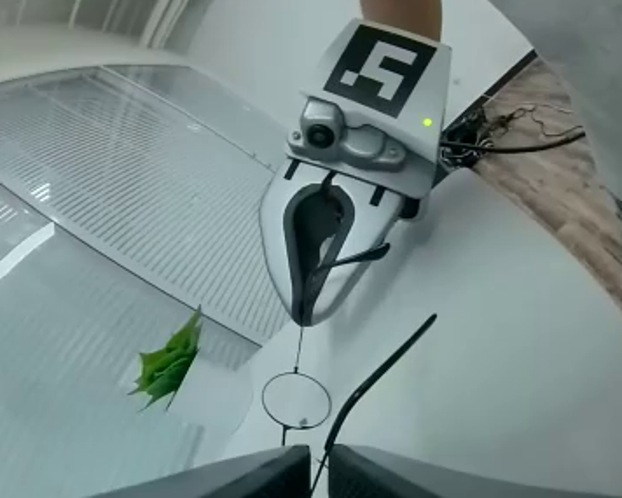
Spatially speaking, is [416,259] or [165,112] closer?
[416,259]

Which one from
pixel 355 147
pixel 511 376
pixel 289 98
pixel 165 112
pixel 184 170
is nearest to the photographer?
pixel 511 376

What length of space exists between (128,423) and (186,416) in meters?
0.24

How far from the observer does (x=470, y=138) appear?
1.88 metres

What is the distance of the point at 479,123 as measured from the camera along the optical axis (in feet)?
6.24

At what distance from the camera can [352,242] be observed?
170 millimetres

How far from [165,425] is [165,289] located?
337 mm

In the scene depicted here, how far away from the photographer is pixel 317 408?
0.620 feet

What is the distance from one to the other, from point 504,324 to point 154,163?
3.867 feet

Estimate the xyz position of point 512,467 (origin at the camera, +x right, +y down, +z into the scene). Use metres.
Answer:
(0.075, 0.075, 0.059)

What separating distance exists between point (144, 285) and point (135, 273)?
0.131 ft

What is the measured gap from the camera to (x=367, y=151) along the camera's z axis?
0.17 meters

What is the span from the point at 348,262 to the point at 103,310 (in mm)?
608

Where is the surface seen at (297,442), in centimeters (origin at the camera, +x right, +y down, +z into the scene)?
(-1.3, 15.6, 17.6)

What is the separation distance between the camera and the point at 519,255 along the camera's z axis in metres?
0.13

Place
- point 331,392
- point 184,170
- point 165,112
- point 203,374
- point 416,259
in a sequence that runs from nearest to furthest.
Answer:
point 331,392 < point 416,259 < point 203,374 < point 184,170 < point 165,112

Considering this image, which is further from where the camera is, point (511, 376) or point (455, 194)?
point (455, 194)

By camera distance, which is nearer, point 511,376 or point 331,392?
point 511,376

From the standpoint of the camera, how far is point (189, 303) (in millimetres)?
644

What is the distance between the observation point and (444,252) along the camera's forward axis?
0.19 m

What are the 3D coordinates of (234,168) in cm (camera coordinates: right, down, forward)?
(-37.2, -40.5, 131.5)

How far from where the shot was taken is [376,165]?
0.556 ft

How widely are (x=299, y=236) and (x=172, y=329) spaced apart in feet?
1.77
